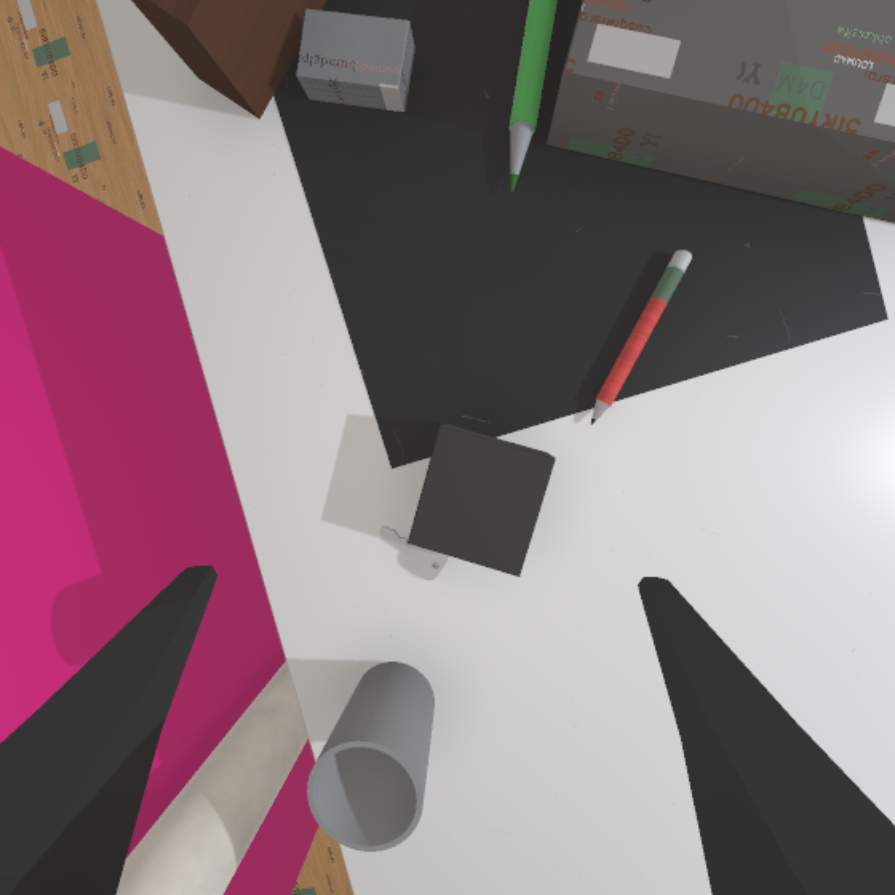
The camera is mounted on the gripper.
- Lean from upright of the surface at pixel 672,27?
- 90°
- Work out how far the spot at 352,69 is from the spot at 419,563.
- 0.277 m
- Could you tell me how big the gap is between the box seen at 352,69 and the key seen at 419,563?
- 0.243 m
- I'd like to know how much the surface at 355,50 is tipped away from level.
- 0°
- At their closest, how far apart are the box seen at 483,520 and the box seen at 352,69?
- 0.180 m
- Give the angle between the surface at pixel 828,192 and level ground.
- 90°
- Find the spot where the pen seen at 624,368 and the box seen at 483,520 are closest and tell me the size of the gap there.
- 0.029 m
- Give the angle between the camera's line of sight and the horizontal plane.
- 83°
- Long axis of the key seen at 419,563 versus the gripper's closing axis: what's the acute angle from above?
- 30°
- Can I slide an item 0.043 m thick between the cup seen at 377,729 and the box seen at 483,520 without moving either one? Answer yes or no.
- yes
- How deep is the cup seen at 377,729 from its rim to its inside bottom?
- 0.068 m
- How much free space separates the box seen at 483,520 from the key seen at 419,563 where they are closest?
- 0.004 m
